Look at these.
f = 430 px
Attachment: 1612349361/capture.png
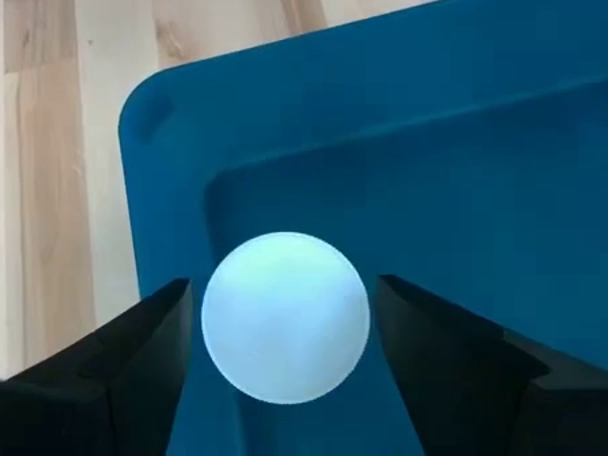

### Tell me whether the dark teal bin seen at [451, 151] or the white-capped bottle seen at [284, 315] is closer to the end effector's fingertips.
The white-capped bottle

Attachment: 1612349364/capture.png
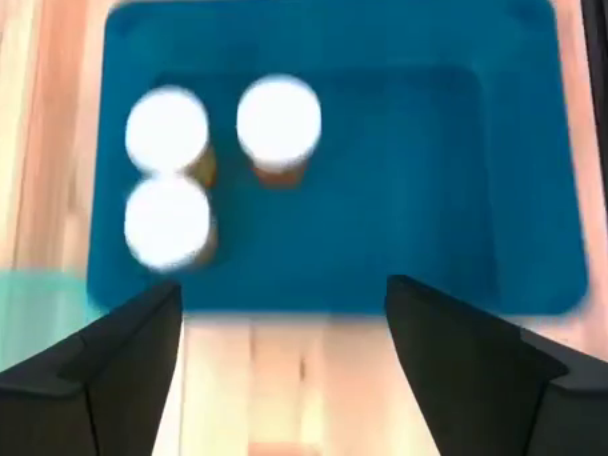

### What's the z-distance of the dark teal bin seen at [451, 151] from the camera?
11.7 in

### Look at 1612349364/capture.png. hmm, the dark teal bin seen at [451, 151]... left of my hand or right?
Right

